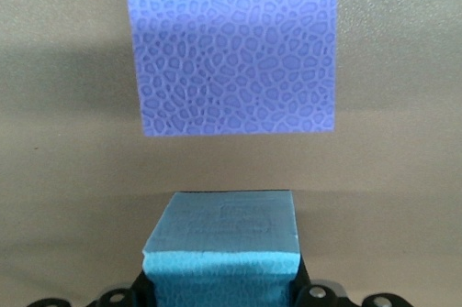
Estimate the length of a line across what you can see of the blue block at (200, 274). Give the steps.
Real size ~ 5.5 cm
Edge pixels: (146, 274), (296, 274)
Size in the image = 296 - 146 = 150 px
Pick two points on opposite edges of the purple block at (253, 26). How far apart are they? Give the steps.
Real size ~ 5.5 cm
Edge pixels: (132, 30), (334, 24)
Size in the image = sqrt((334 - 132)**2 + (30 - 24)**2) = 202 px
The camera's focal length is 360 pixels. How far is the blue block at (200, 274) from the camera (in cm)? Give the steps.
Distance from the camera = focal length * real size / size in the image = 360 * 5.5 / 150 = 13.2 cm
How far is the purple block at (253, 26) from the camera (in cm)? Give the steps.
Distance from the camera = focal length * real size / size in the image = 360 * 5.5 / 202 = 9.8 cm
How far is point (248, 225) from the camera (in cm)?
14.8
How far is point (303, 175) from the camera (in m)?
0.175
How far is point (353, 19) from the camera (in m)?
0.154
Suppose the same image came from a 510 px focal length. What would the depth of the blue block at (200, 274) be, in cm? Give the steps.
Distance from the camera = focal length * real size / size in the image = 510 * 5.5 / 150 = 18.7 cm
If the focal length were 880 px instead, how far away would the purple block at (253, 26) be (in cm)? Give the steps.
Distance from the camera = focal length * real size / size in the image = 880 * 5.5 / 202 = 24.0 cm
